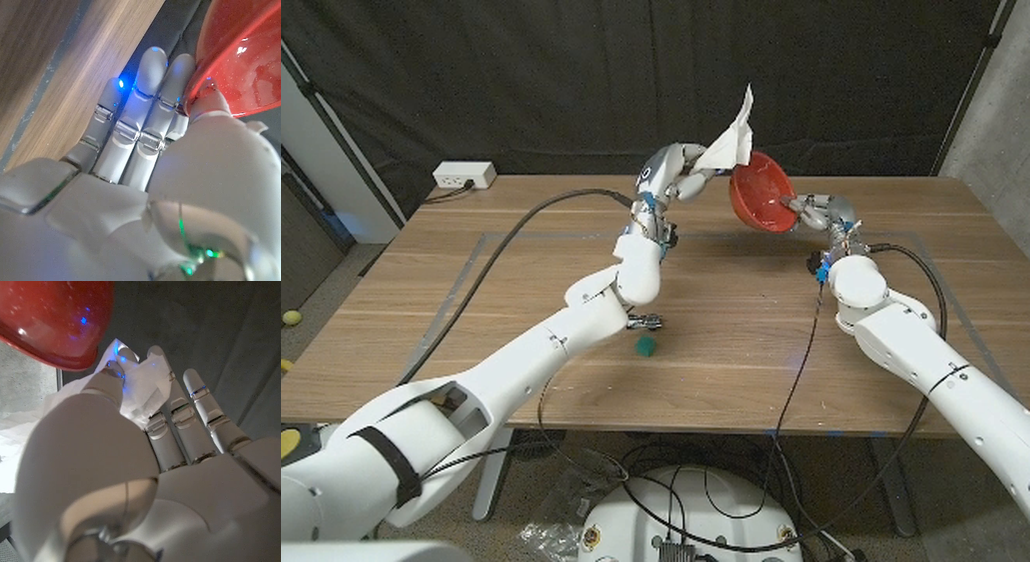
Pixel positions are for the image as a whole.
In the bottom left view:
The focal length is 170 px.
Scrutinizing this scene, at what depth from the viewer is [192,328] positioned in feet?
1.390

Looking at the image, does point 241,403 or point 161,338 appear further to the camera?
point 161,338

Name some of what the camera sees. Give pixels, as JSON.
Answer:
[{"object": "towel", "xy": [5, 443]}, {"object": "bowl", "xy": [38, 316]}]

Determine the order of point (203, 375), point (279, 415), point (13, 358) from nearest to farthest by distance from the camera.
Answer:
point (279, 415) < point (203, 375) < point (13, 358)

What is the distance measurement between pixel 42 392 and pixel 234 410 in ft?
2.624

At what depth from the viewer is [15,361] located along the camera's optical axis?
690mm

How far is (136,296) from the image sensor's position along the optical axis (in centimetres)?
49.5

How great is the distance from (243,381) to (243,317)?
0.122 meters

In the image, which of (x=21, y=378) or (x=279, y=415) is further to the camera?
(x=21, y=378)

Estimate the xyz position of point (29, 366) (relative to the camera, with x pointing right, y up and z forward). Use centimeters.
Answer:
(-44.2, 20.3, 73.7)

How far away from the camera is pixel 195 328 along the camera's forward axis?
41.9 cm

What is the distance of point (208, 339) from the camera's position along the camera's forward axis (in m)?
0.409

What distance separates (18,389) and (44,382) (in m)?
0.110

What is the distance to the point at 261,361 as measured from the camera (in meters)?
0.356

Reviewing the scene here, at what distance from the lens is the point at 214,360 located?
1.352 feet

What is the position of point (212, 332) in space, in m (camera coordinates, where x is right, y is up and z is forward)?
(0.169, 0.189, 0.399)

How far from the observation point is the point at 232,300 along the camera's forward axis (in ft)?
1.180

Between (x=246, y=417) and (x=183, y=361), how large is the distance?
20.5 cm
